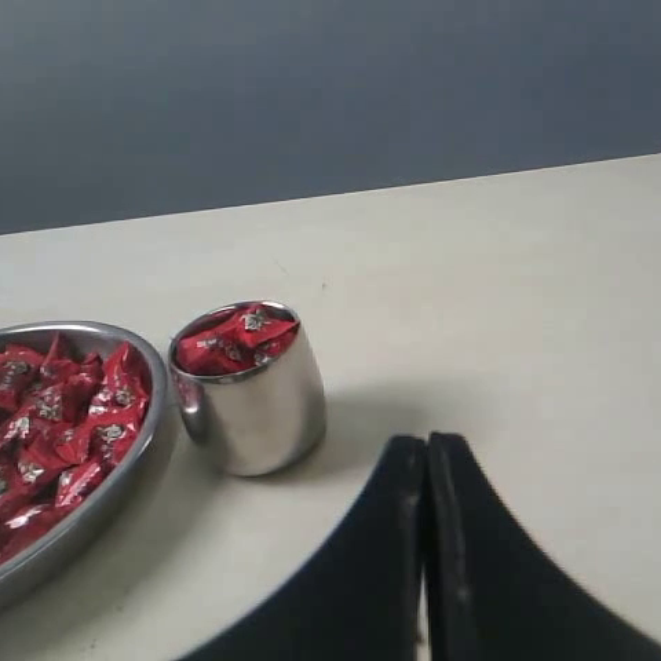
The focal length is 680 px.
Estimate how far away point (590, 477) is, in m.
0.346
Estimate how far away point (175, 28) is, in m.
0.826
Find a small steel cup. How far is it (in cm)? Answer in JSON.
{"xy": [256, 419], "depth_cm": 33.9}
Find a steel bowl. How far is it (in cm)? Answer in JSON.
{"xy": [29, 568], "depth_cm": 29.9}
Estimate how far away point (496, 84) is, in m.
0.901
